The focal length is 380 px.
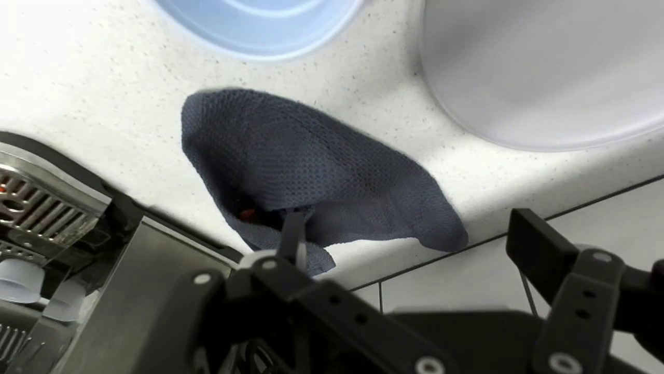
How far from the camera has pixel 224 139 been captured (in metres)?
0.336

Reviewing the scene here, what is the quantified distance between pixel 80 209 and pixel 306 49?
0.337m

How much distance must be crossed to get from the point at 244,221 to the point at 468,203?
0.810ft

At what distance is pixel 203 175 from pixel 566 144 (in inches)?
12.54

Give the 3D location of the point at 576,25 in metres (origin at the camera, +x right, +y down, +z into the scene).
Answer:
(0.168, -0.110, 0.265)

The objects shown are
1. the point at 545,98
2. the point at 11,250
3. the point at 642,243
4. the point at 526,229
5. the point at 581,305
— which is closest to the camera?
the point at 581,305

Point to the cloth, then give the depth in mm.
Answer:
(311, 161), 336 mm

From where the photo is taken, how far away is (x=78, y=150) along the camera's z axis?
1.241 feet

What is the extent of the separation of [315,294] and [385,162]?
0.268 metres

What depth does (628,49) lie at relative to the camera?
276 millimetres

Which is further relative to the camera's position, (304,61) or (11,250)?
(11,250)

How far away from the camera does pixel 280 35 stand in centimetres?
17.0

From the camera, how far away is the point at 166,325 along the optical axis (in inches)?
3.47

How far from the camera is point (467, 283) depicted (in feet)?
1.556

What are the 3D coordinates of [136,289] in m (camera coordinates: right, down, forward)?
(-0.203, 0.109, 0.386)

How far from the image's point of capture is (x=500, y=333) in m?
0.086

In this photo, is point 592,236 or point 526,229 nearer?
point 526,229

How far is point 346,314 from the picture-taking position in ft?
0.275
